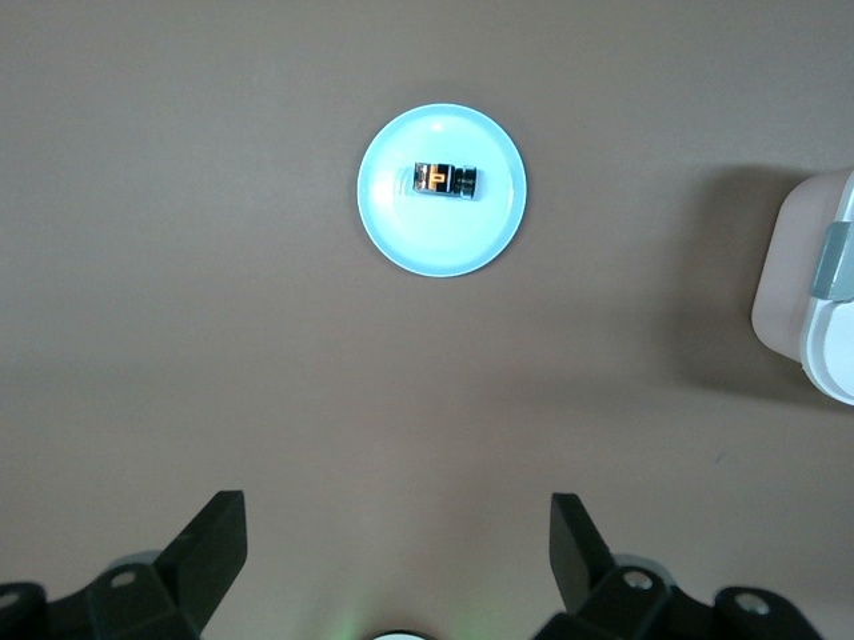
The blue plate measures 18.6 cm across.
